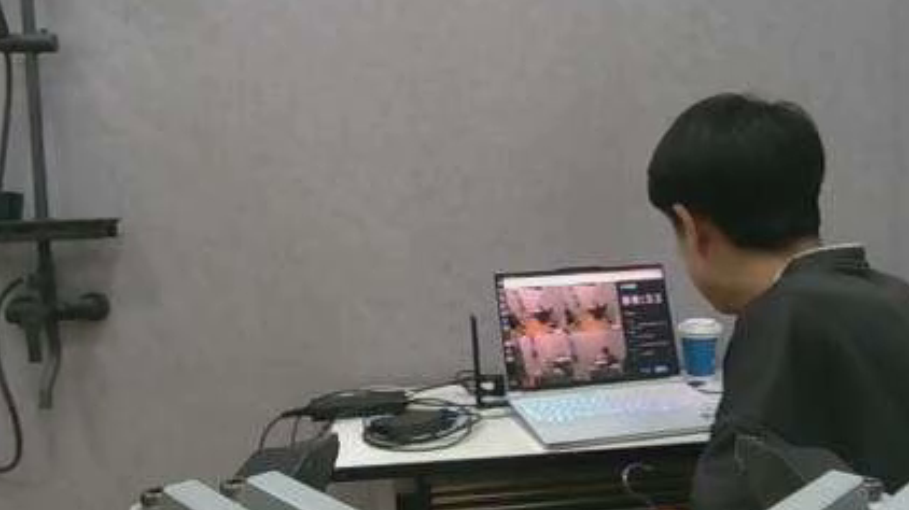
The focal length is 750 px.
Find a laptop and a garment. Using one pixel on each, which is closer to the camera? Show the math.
Laptop: at (591, 364), depth ≈ 128.8 cm
Garment: at (849, 371), depth ≈ 64.9 cm
Compare the depths: 64.9 < 128.8
Closer to the camera: garment
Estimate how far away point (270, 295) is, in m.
1.407
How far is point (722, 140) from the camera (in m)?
0.760
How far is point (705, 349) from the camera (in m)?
1.370
